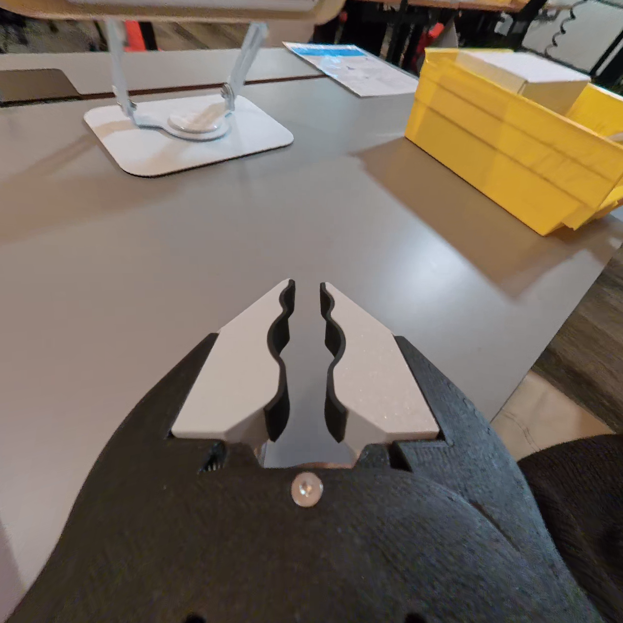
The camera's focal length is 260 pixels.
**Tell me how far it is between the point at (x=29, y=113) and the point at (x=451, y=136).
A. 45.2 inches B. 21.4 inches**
B

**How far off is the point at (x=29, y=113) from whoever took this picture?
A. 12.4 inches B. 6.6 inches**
A

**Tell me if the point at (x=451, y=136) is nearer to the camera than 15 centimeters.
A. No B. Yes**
A

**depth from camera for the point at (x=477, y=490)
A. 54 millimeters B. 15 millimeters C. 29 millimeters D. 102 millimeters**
A

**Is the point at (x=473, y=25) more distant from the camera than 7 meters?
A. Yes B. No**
B

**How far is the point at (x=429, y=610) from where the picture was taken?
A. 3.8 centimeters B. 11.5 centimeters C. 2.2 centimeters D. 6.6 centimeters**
A

